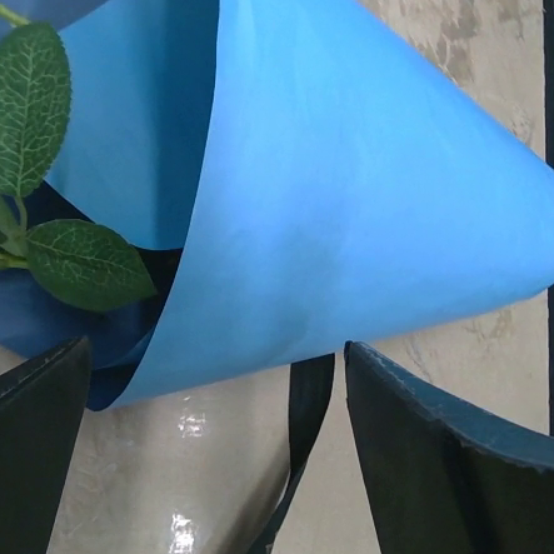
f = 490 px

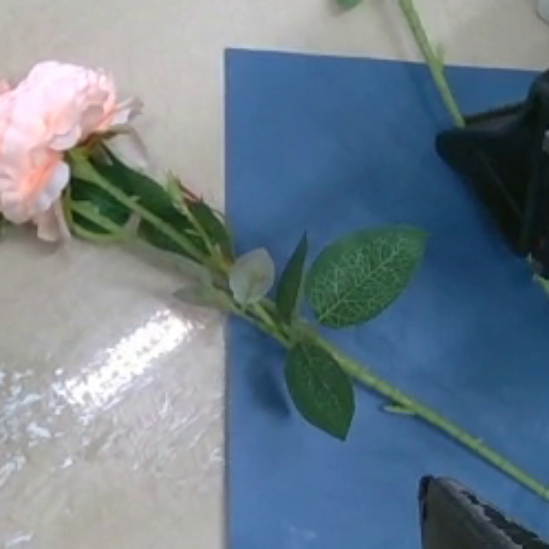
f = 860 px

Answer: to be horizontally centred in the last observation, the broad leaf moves left.
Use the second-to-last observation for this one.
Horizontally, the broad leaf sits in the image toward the left.
